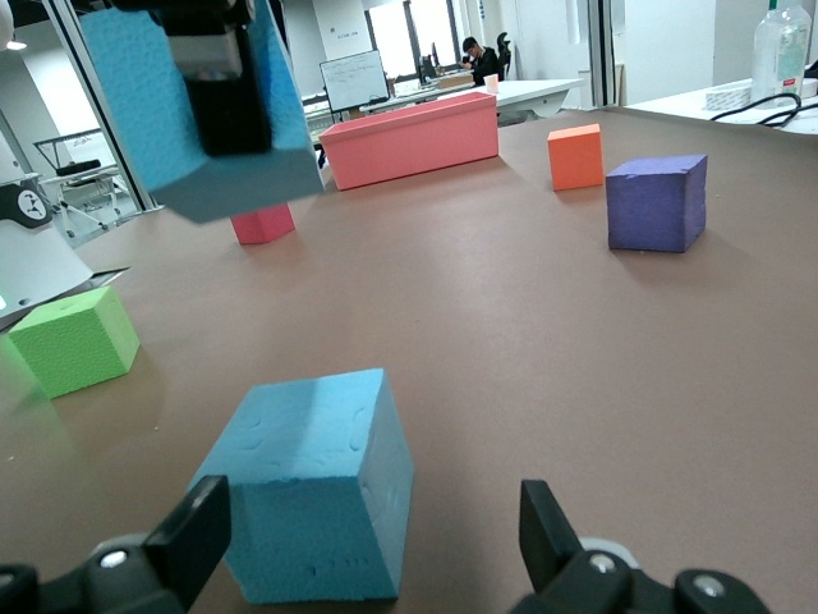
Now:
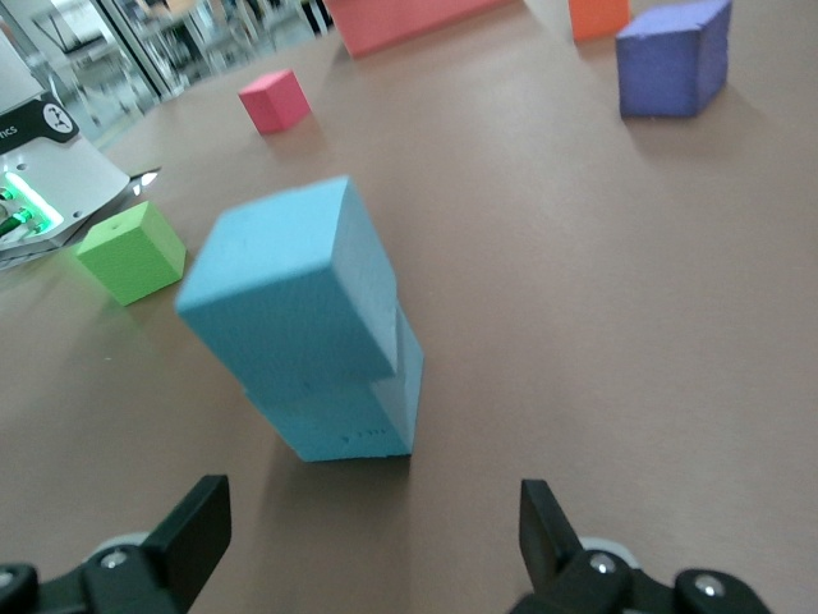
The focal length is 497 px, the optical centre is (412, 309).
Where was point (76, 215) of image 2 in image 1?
[22, 302]
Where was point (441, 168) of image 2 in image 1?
[429, 283]
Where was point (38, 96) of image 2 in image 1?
[18, 182]
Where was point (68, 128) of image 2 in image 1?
[40, 215]
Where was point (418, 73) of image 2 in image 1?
[404, 205]
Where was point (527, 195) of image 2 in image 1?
[522, 311]
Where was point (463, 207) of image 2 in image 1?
[454, 319]
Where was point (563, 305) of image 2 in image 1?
[576, 420]
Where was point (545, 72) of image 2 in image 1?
[528, 211]
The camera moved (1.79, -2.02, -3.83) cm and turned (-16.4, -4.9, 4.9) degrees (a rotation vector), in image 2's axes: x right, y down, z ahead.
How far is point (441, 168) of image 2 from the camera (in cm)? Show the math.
In image 1: (429, 283)
Lens distortion: small
Without the rotation = (429, 283) rotated by (16.4, 4.9, -4.9) degrees = (465, 130)
Shift in y = 130 - 168 = -38 px
Pixels from centre = 130 - 309 = -179 px
Depth = (focal length * move down - pixels from centre * move ahead) / shift = (497 * (-2.02) - (-179) * (-3.83)) / (-38) = (-1003.94 - 685.57) / (-38) = -1689.51 / (-38) = 44.5 cm
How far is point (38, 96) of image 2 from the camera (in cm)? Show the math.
In image 1: (18, 182)
Lens distortion: small
Without the rotation = (18, 182) rotated by (16.4, 4.9, -4.9) degrees = (30, 65)
Shift in y = 65 - 96 = -31 px
Pixels from centre = 65 - 309 = -244 px
Depth = (focal length * move down - pixels from centre * move ahead) / shift = (497 * (-2.02) - (-244) * (-3.83)) / (-31) = (-1003.94 - 934.52) / (-31) = -1938.46 / (-31) = 62.5 cm
